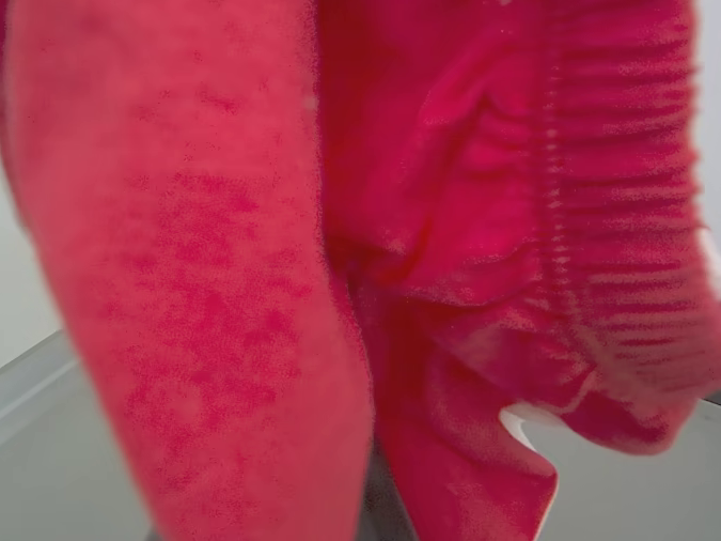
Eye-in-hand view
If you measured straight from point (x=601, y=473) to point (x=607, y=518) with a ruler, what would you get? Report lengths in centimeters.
5.3 cm
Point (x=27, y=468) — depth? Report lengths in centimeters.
61.8 cm
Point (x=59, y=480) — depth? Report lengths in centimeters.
58.9 cm
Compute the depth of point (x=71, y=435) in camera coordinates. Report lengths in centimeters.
63.6 cm
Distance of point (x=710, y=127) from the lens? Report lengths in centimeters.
52.7 cm
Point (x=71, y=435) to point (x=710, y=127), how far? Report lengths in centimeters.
79.8 cm
